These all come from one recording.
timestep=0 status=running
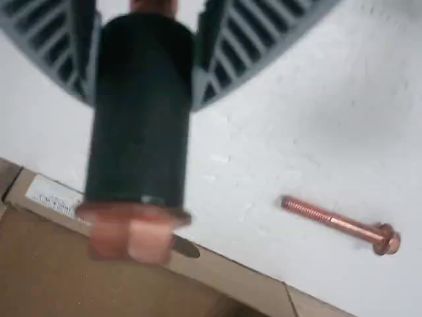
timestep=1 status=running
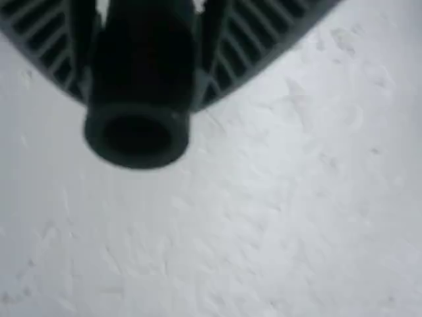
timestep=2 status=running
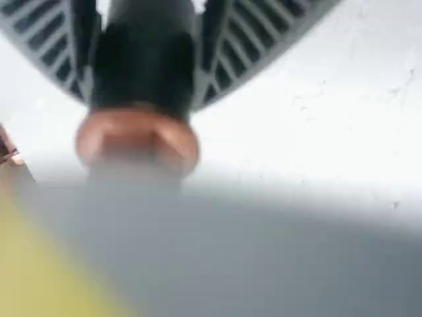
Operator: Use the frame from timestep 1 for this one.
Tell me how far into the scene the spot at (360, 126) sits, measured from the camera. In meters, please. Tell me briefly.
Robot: It's 0.238 meters away.
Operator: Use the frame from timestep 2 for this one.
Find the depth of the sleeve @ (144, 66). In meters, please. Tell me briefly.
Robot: Looks like 0.097 meters.
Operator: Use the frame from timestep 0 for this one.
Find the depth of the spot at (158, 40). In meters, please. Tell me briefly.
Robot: The depth is 0.109 meters.
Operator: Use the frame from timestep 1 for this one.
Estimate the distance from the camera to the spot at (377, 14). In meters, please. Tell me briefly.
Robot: Depth: 0.223 meters.
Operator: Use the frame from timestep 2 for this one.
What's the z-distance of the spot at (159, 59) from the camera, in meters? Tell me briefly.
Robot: I'd say 0.100 meters.
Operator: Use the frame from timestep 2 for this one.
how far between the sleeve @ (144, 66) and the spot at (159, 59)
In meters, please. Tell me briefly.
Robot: 0.006 meters
